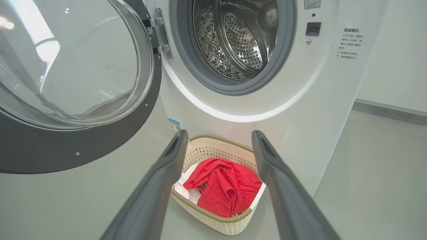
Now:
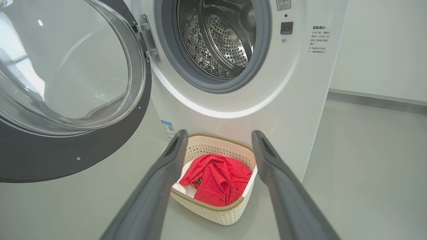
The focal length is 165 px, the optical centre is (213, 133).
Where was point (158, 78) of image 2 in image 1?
[168, 75]
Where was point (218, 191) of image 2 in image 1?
[223, 198]
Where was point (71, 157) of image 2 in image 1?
[69, 152]
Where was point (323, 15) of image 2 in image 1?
[357, 17]
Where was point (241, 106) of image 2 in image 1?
[254, 110]
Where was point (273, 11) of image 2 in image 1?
[299, 10]
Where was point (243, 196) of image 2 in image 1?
[251, 208]
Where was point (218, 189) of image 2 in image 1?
[223, 196]
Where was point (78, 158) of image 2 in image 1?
[77, 153]
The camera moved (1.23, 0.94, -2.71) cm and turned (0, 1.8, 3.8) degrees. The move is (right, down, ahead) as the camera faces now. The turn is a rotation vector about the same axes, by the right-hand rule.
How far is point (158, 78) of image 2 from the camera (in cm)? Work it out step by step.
Same point in image 1: (168, 75)
Lens distortion: small
With the camera's turn undone = (168, 75) rotated by (0, -1.8, -3.8) degrees = (159, 78)
Shift in x = 159 - 158 = 1 px, too small to triangulate
Estimated depth ~ 55.9 cm
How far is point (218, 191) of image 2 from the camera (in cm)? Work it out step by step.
Same point in image 1: (223, 198)
Lens distortion: small
With the camera's turn undone = (223, 198) rotated by (0, -1.8, -3.8) degrees = (222, 197)
Shift in y = 197 - 191 = 6 px, too small to triangulate
Estimated depth ~ 49.3 cm
